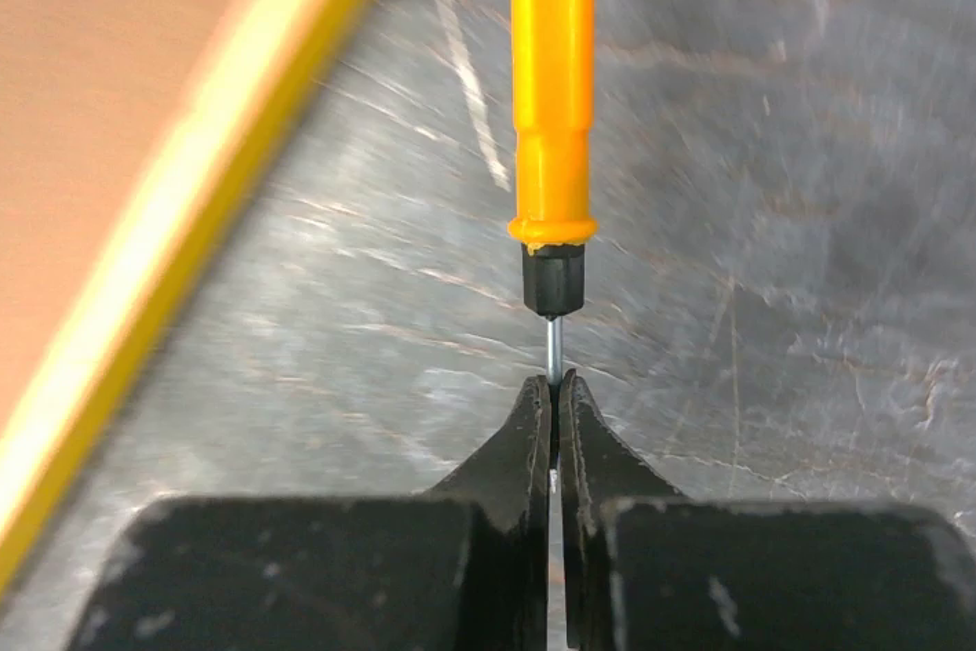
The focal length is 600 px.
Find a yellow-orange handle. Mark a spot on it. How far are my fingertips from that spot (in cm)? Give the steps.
Where the fingertips would meet: at (557, 389), depth ≈ 15.0 cm
Yellow-orange handle: at (564, 19), depth ≈ 11.1 cm
Ahead = object depth - fingertip depth = 11.1 - 15.0 = -3.9 cm
Right of the fingertips ≈ 0.2 cm
Down from the fingertips ≈ -7.3 cm
Distance = sqrt(ahead^2 + right^2 + down^2) = sqrt((-3.9)^2 + 0.2^2 + (-7.3)^2) = 8.3 cm
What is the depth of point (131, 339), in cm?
18.9
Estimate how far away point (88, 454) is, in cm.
21.3
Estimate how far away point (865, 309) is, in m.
0.180
